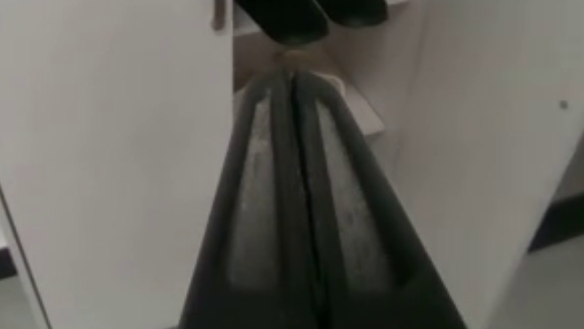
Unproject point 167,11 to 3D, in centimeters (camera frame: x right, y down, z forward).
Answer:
(-9.7, -12.0, 50.2)

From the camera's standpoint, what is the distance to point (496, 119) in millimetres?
624

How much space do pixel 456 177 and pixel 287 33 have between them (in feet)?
0.795

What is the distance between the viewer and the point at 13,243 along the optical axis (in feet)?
1.982

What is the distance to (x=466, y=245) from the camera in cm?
73.1

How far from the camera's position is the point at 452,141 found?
70.1cm

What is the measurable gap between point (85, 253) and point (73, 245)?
21 millimetres

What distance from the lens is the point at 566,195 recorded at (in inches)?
39.91

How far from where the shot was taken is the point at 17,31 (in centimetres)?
45.5

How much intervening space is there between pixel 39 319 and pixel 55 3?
0.384 m

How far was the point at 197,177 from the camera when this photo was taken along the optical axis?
0.655 metres

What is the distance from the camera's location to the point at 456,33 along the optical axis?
64.0 centimetres

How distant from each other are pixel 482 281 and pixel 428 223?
0.311 feet

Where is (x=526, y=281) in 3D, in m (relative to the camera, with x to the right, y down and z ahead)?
(0.365, 0.182, 1.080)

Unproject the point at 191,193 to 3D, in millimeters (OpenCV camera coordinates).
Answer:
(-103, 29, 666)

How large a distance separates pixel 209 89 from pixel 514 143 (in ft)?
0.912

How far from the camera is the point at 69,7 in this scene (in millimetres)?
461
